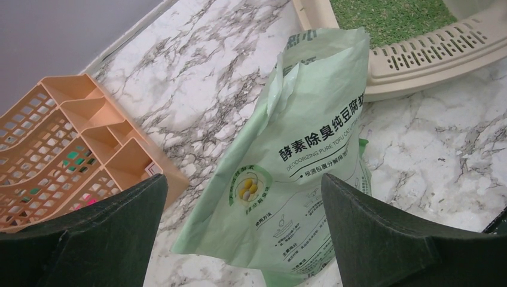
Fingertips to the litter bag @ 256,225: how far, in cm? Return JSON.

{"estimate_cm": 11}

